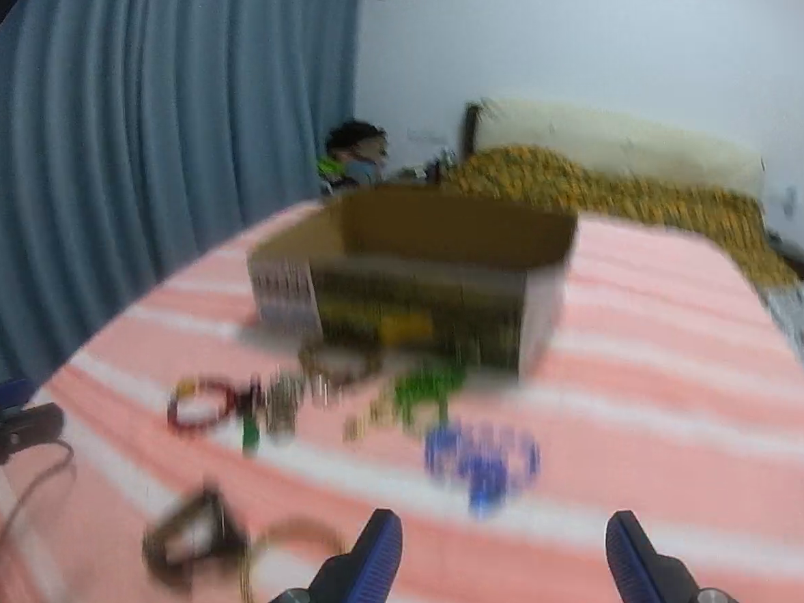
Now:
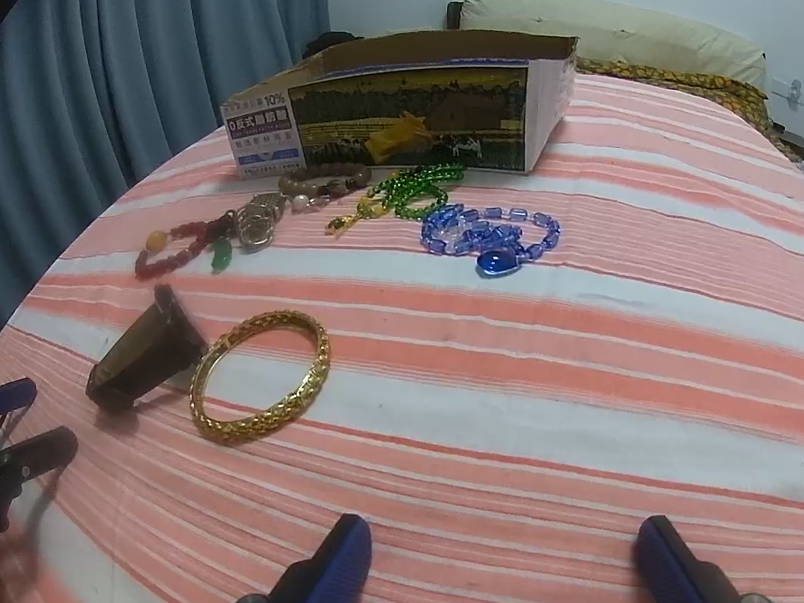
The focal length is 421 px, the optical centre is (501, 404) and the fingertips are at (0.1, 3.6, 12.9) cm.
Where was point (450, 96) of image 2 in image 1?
[455, 304]
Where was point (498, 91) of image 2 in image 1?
[497, 309]
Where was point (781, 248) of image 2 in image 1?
[736, 454]
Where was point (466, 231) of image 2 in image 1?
[462, 461]
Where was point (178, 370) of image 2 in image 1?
[224, 554]
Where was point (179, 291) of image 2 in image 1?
[215, 470]
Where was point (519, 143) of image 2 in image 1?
[514, 349]
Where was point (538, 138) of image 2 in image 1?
[531, 342]
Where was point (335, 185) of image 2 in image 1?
[350, 372]
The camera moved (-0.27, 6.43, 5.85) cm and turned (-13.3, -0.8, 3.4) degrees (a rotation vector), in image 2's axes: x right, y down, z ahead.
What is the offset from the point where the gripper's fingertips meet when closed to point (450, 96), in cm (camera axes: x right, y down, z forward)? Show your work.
In image 1: (455, 304)
Lens distortion: too large to triangulate
Depth ≈ 22.1 cm
Right of the camera ≈ -3.4 cm
Down from the camera ≈ -20.4 cm
Offset = (right, down, depth) - fingertips = (-3.4, -20.4, 22.1) - (0.1, 3.6, 12.9) = (-3.5, -24.0, 9.2) cm
Between the fingers? no
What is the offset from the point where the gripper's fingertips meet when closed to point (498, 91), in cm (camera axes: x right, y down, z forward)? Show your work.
In image 1: (497, 309)
Lens distortion: too large to triangulate
Depth ≈ 21.5 cm
Right of the camera ≈ -0.2 cm
Down from the camera ≈ -20.1 cm
Offset = (right, down, depth) - fingertips = (-0.2, -20.1, 21.5) - (0.1, 3.6, 12.9) = (-0.3, -23.7, 8.6) cm
Between the fingers? no
